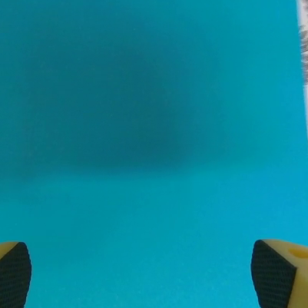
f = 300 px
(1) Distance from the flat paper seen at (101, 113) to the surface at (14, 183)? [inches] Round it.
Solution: Roughly 2 inches.
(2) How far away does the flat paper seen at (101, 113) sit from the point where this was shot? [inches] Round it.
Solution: About 5 inches from the camera.
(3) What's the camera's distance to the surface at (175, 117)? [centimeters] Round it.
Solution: I'd say 14 centimeters.
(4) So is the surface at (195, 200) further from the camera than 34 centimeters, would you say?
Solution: No.
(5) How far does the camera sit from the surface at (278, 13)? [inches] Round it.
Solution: Roughly 6 inches.
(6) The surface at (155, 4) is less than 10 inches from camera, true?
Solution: Yes.
